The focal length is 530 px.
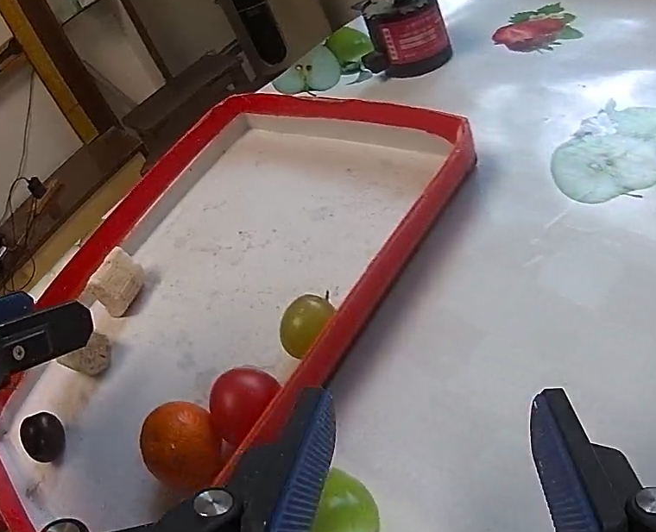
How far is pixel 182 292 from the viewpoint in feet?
0.988

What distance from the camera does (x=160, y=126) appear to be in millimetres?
1441

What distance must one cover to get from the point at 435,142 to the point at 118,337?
21.7 centimetres

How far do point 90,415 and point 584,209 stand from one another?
0.921 ft

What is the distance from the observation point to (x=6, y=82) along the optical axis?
1682mm

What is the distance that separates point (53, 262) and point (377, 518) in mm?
1752

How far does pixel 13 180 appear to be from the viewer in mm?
1851

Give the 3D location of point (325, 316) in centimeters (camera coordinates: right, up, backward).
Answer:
(-0.1, -2.1, -22.5)

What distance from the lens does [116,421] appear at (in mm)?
258

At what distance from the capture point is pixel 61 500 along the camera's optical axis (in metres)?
0.238

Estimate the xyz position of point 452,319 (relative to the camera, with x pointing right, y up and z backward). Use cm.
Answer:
(5.3, -2.3, -22.1)

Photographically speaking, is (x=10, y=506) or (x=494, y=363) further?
(x=10, y=506)

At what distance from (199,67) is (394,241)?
5.290ft

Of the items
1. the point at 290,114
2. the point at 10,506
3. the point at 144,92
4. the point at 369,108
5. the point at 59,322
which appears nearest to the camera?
the point at 59,322

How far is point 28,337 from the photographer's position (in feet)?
0.551

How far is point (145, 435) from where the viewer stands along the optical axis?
0.205m

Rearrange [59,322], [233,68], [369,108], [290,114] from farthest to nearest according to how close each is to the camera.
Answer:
[233,68] → [290,114] → [369,108] → [59,322]

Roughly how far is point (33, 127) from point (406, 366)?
6.913 feet

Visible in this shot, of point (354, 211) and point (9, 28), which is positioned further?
point (9, 28)

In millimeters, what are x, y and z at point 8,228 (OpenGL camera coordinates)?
(-1248, 137, -1784)

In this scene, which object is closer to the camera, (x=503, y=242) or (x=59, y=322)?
(x=59, y=322)

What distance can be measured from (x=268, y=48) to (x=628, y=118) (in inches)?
73.11

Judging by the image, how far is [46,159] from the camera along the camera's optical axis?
1916mm
